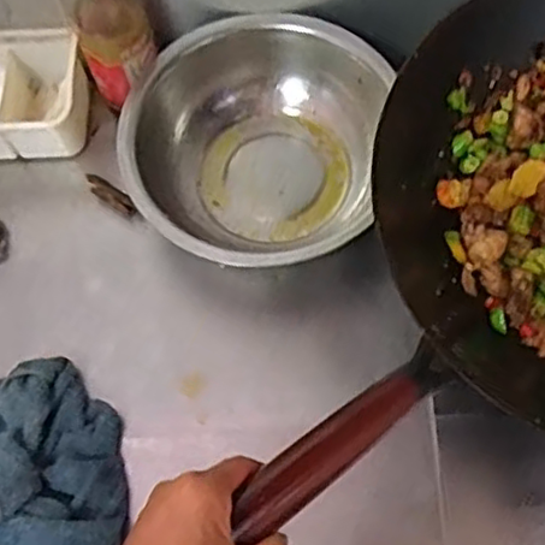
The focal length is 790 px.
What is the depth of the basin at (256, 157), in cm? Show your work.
Edge pixels: (116, 137), (375, 137)
True size ~ 24.6 cm
Size in the image = 375 - 116 = 259 px
Depth = focal length * true size / size in the image = 790 * 24.6 / 259 = 75.0 cm
